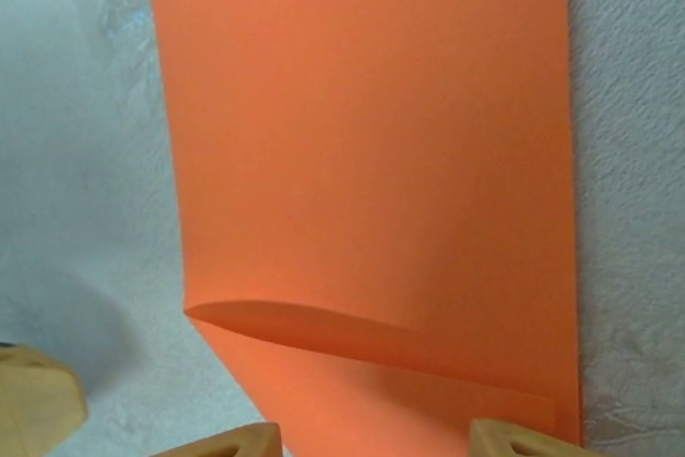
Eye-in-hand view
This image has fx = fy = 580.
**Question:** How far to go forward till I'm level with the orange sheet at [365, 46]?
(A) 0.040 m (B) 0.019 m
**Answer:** A

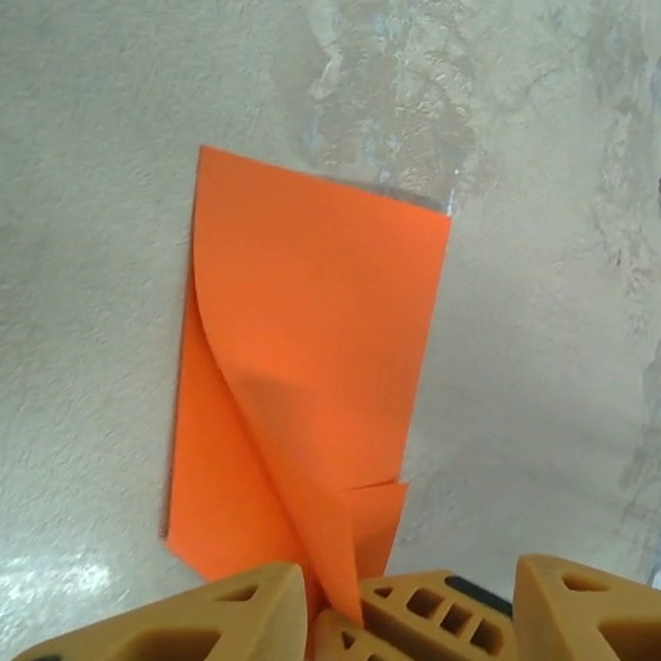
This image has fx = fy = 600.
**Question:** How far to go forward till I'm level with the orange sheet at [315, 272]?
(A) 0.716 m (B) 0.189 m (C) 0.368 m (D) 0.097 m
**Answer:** D

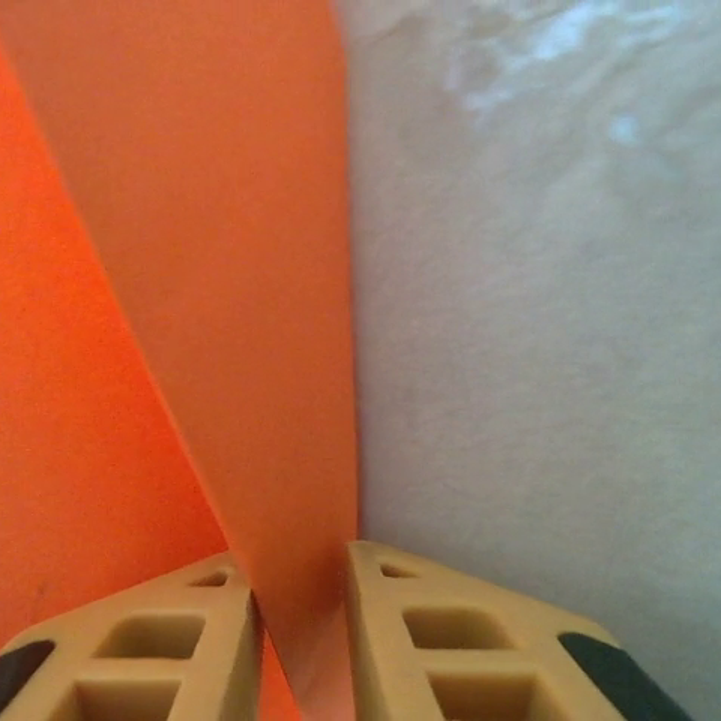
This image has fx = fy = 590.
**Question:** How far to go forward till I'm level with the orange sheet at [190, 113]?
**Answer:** 0.008 m

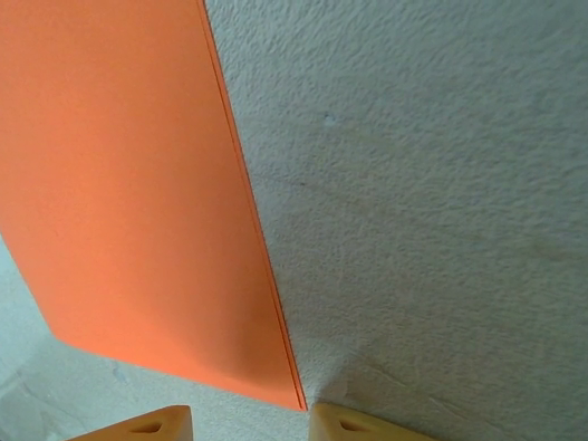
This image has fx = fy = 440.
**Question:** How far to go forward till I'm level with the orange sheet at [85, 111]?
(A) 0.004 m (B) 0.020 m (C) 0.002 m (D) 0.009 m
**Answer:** B

